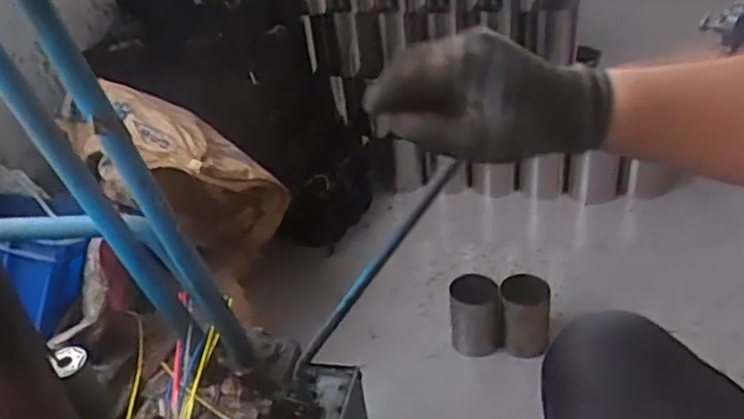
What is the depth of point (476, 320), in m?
1.216
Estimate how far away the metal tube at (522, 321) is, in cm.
121.7
